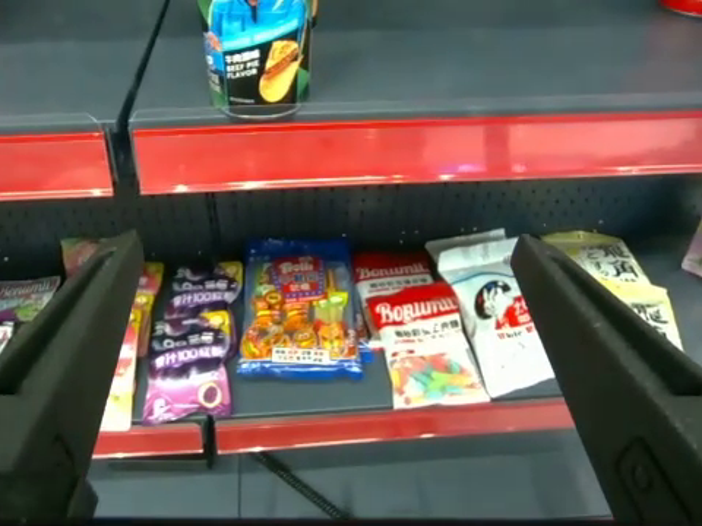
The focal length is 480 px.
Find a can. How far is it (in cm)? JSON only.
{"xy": [258, 29], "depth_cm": 26.5}
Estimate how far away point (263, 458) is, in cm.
95.2
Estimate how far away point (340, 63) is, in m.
0.357
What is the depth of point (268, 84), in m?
0.286
